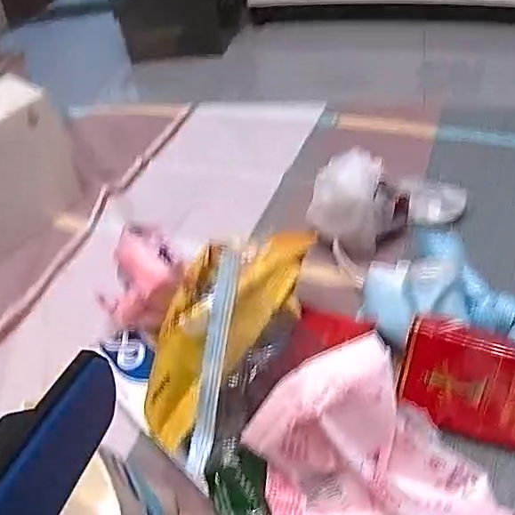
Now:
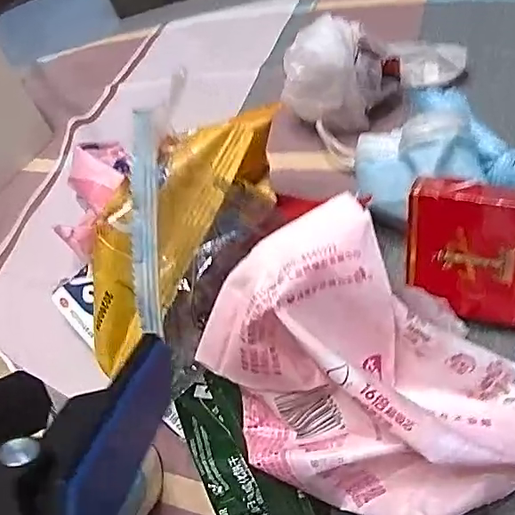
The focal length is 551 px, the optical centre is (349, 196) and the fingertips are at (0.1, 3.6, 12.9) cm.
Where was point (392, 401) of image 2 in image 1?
[387, 486]
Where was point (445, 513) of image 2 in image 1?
out of view
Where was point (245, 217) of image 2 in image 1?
[281, 328]
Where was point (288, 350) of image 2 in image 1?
[316, 442]
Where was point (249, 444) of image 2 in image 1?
[271, 505]
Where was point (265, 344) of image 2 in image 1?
[301, 436]
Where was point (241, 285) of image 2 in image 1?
[290, 394]
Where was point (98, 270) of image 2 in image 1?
[160, 356]
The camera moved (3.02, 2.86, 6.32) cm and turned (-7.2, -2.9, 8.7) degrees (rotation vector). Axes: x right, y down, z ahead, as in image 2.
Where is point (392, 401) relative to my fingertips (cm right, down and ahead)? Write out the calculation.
Match in image 1: (387, 486)
Lens distortion: too large to triangulate
Estimated depth ~ 16.2 cm
Right of the camera ~ 1.3 cm
Down from the camera ~ 6.4 cm
Offset = (right, down, depth) - fingertips = (1.3, 6.4, 16.2) - (0.1, 3.6, 12.9) = (1.2, 2.8, 3.3) cm
Between the fingers? no
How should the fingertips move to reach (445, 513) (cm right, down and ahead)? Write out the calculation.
Match in image 1: out of view, so can't triangulate
Estimated depth ~ 16.2 cm
Right of the camera ~ 3.2 cm
Down from the camera ~ 10.8 cm
Offset = (right, down, depth) - fingertips = (3.2, 10.8, 16.2) - (0.1, 3.6, 12.9) = (3.1, 7.2, 3.3) cm
Between the fingers? no
